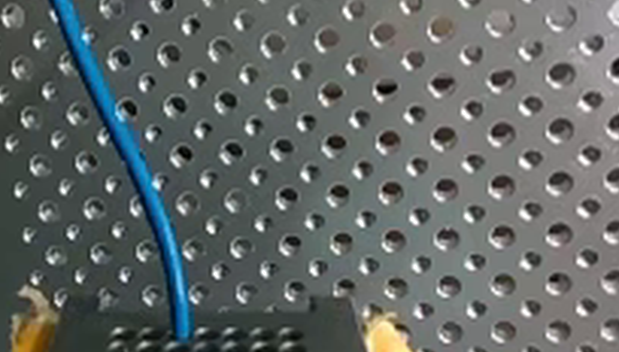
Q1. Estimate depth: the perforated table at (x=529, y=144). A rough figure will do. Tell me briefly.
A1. About 35 centimetres.

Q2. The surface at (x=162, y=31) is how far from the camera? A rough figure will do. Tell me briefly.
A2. About 35 centimetres.

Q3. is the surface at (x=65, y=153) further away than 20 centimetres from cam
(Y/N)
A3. Y

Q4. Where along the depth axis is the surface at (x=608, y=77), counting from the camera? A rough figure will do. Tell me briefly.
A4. Roughly 34 centimetres.

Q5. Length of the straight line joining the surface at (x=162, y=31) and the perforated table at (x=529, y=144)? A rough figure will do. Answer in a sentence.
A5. I get 14 centimetres.

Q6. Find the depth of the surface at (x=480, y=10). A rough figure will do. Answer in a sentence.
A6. It's 34 centimetres away.

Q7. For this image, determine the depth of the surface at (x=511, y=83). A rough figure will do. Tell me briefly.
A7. 35 centimetres, roughly.

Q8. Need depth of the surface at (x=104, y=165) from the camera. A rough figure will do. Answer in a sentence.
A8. The camera is 36 centimetres from the surface at (x=104, y=165).

